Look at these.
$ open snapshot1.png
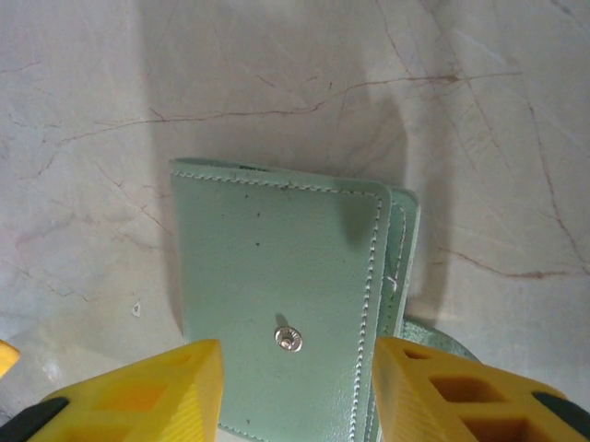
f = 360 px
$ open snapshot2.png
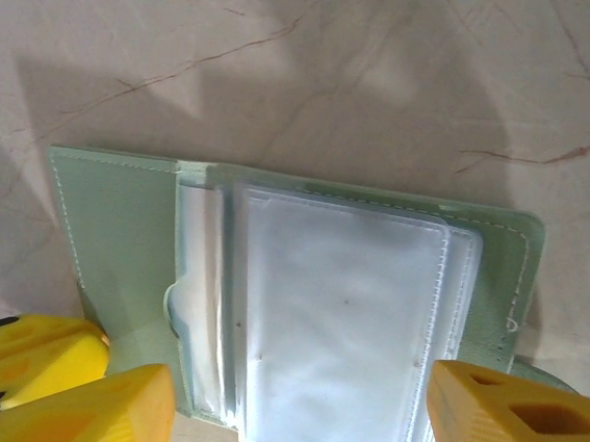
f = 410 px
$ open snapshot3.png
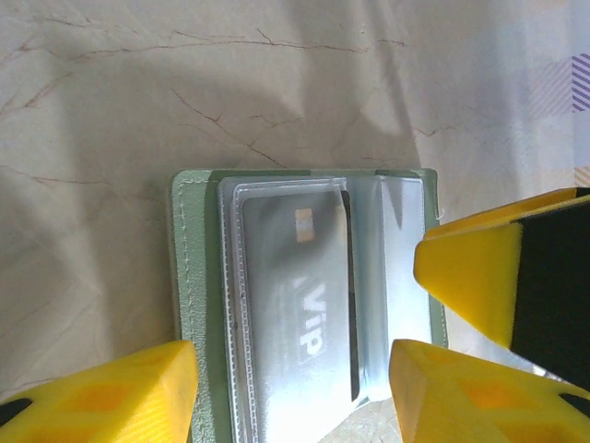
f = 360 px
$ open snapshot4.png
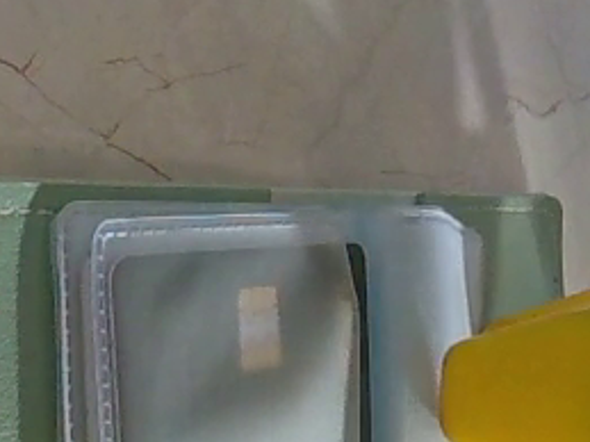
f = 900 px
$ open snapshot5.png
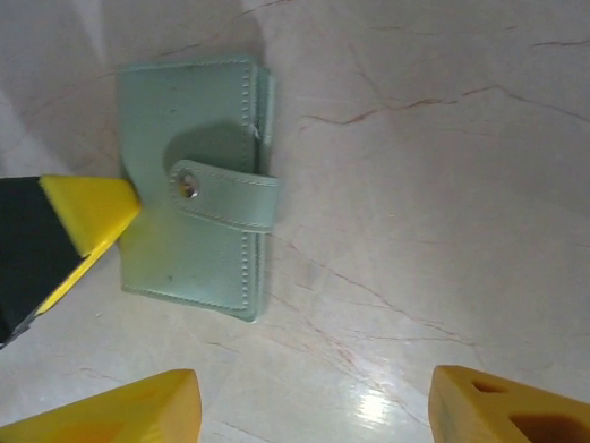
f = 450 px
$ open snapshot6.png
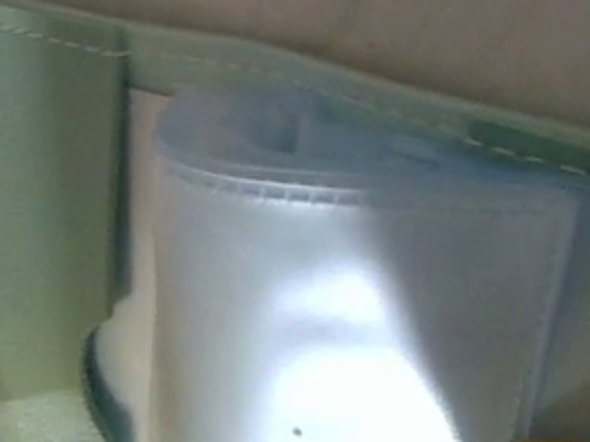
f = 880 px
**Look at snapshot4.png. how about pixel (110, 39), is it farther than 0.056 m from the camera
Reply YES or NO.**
YES

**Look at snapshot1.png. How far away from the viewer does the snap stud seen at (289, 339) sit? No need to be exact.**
The snap stud seen at (289, 339) sits 0.11 m from the camera.

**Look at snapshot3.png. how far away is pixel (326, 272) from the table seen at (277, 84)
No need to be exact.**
The table seen at (277, 84) and pixel (326, 272) are 0.07 m apart.

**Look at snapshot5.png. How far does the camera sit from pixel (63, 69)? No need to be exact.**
In camera coordinates, pixel (63, 69) has a depth of 0.23 m.

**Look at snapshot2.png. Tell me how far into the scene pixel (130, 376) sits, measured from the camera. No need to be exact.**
The image puts pixel (130, 376) at a depth of 0.08 m.

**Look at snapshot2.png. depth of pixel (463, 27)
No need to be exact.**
As far as I can tell, pixel (463, 27) is 0.09 m from the camera.

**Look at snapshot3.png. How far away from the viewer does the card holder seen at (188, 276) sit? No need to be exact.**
Along the camera's viewing axis, the card holder seen at (188, 276) is 0.10 m out.

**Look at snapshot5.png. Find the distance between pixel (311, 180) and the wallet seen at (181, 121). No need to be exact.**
In the real scene, pixel (311, 180) and the wallet seen at (181, 121) are separated by 0.06 m, point to point.

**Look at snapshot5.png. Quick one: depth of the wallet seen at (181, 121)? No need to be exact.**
In camera coordinates, the wallet seen at (181, 121) has a depth of 0.18 m.

